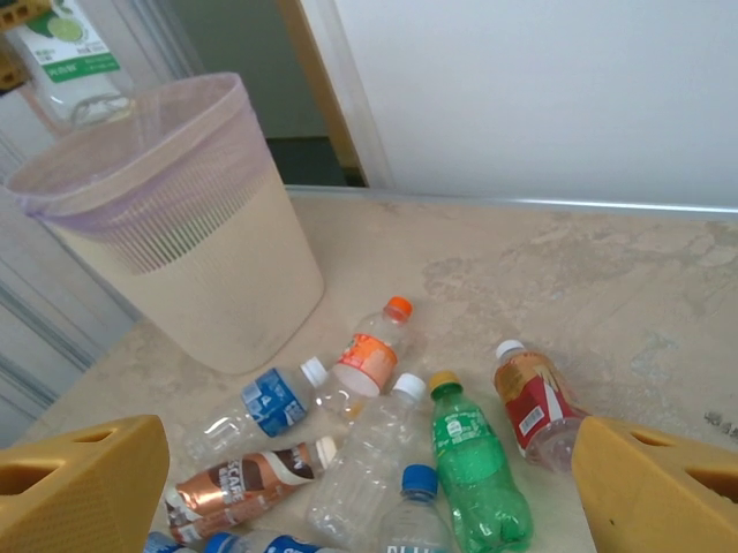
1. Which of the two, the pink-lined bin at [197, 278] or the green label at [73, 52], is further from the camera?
the pink-lined bin
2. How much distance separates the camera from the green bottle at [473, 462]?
36.0 cm
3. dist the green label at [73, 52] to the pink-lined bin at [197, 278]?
22.9 cm
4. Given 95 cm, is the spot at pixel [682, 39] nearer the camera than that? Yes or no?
yes
